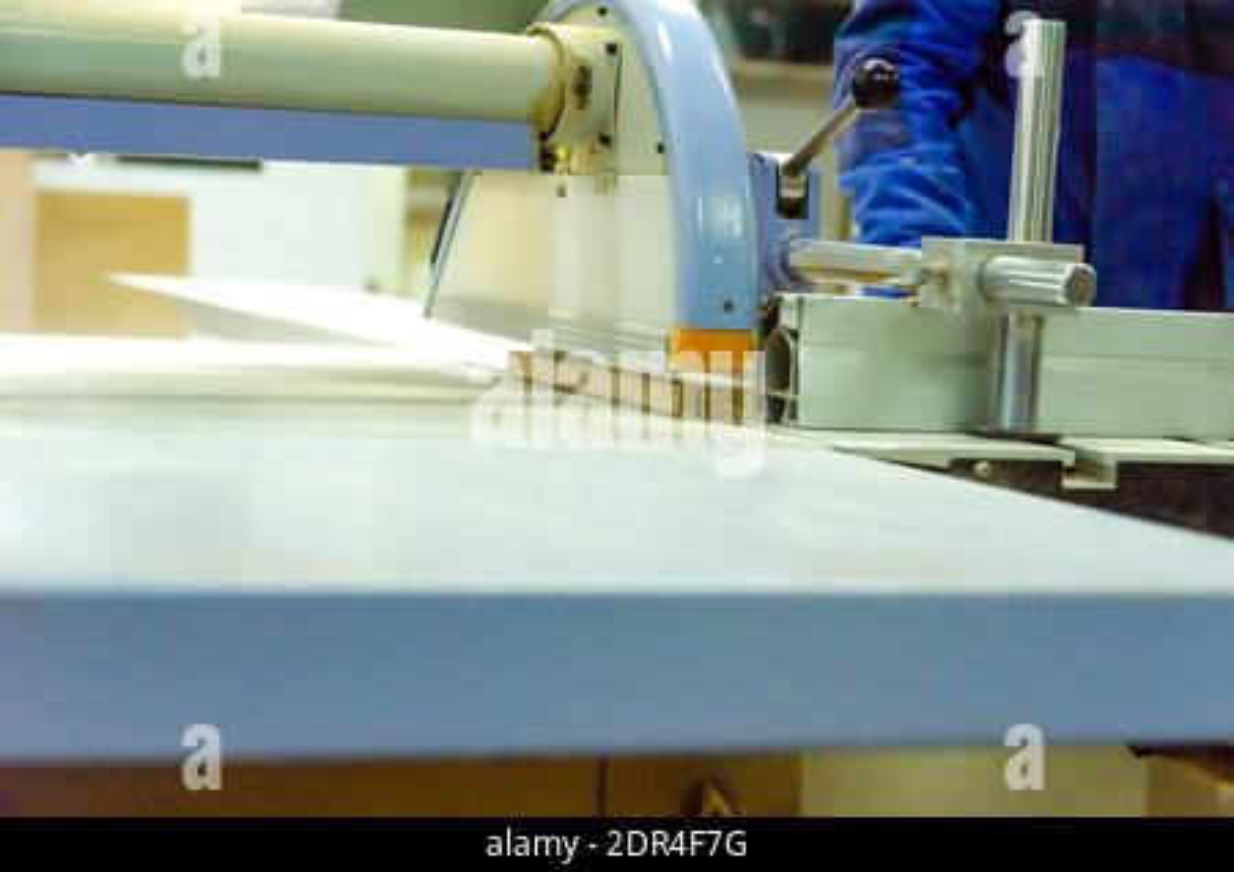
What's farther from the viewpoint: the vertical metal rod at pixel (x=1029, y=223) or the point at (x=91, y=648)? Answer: The vertical metal rod at pixel (x=1029, y=223).
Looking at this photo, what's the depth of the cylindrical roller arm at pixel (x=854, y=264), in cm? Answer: 186.1 cm.
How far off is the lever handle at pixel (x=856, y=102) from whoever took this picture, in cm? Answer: 184.6 cm.
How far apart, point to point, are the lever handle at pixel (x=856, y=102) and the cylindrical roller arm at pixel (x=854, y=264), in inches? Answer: 4.9 in.
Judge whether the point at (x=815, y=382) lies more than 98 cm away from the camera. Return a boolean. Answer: True
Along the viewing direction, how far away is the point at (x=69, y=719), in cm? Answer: 112.3 cm.
